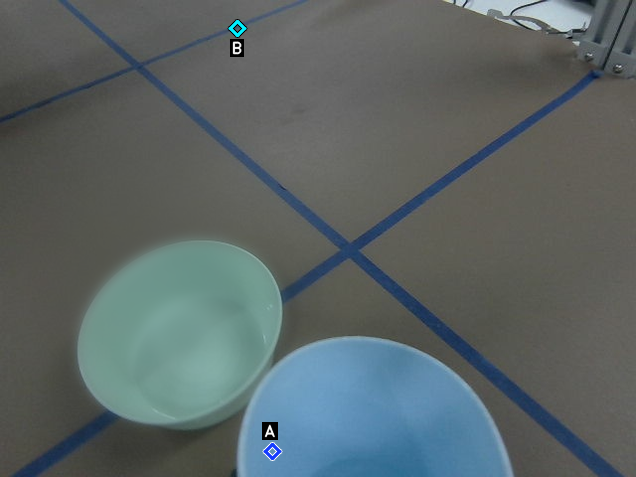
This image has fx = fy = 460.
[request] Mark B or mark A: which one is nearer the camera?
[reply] mark A
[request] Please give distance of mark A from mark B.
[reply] 23.6 inches
